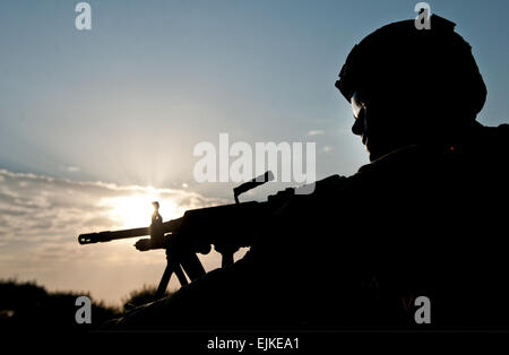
**Question:** Please compare the spot at (492, 241) and the machine gun and say which is nearer to the camera.
**Answer:** The spot at (492, 241) is nearer.

**Question:** Depth to the spot at (374, 253), please.
**Answer:** Estimated at 48.1 centimeters.

**Question:** What's the additional depth of the spot at (433, 67) compared with the spot at (497, 245)?
**Answer:** Just about 25.1 centimeters.

**Question:** Estimate how far the spot at (492, 241) lies from the machine gun near (200, 232) in the physical scene.
**Answer:** Approximately 86.6 centimeters.

**Question:** Can you measure the spot at (374, 253) to the spot at (497, 245)?
**Answer:** Straight line: 12.6 centimeters.

